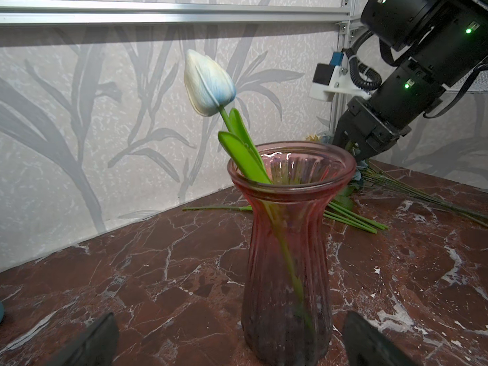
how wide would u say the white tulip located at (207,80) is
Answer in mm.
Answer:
30 millimeters
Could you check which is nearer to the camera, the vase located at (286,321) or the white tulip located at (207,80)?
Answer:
the white tulip
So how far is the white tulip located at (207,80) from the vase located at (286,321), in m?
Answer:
0.210 meters
